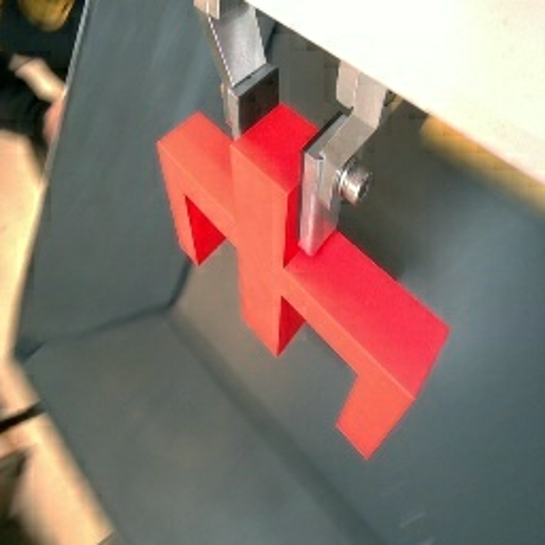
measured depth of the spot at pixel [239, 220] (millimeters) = 149
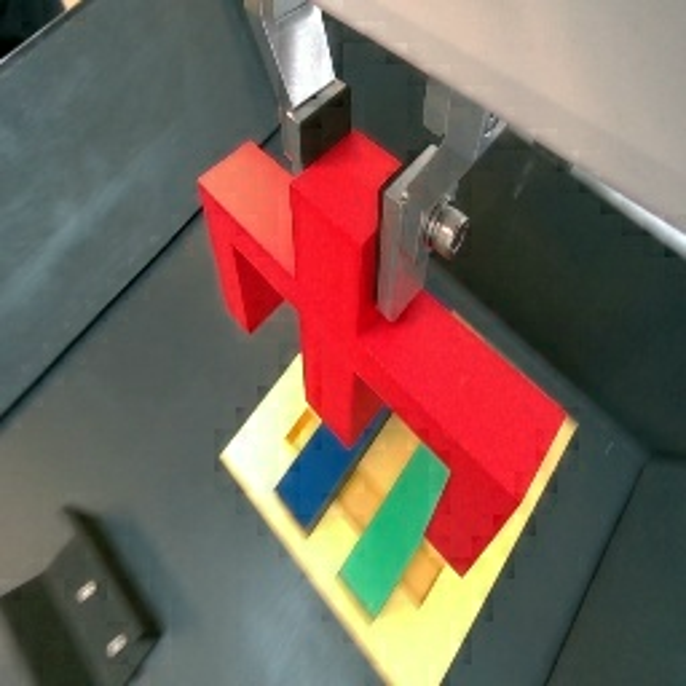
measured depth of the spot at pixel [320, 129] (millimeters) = 135
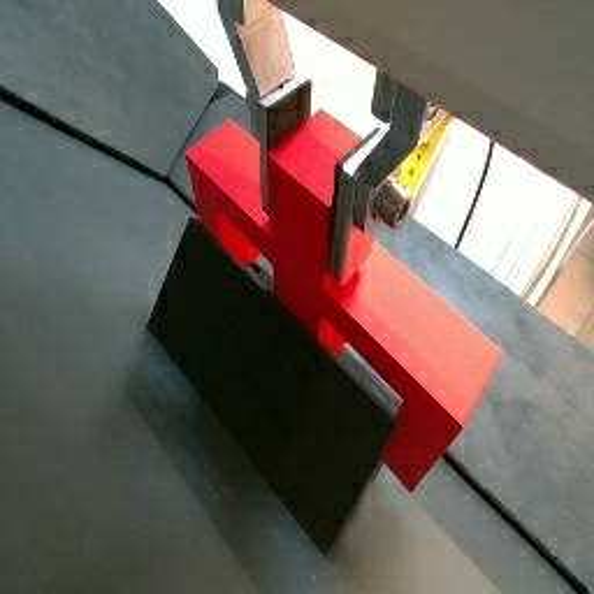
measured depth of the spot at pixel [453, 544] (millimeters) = 214
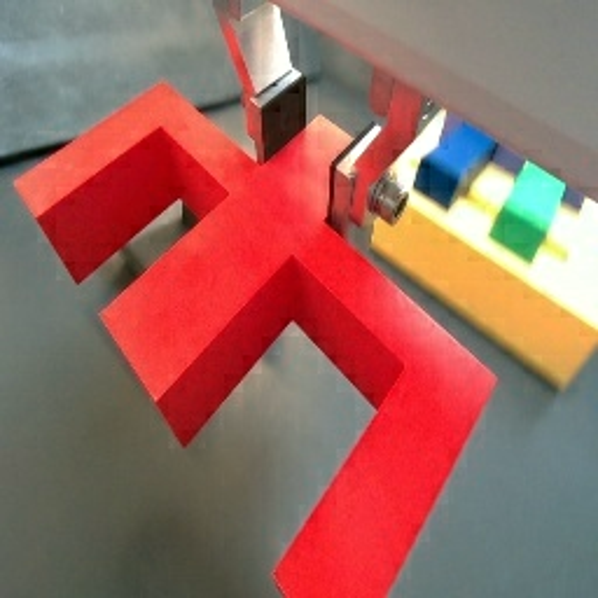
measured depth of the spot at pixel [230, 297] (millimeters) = 110
